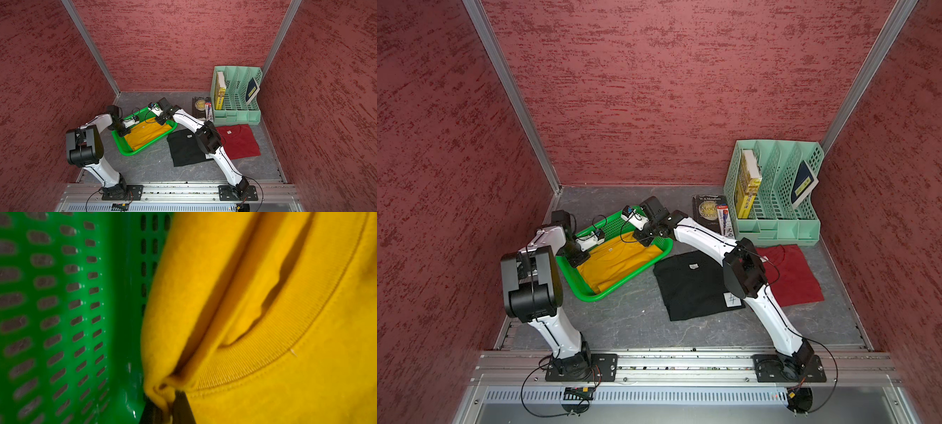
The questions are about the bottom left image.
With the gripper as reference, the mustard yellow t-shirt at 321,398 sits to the right.
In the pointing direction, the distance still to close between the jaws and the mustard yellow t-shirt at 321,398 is 0.007 m.
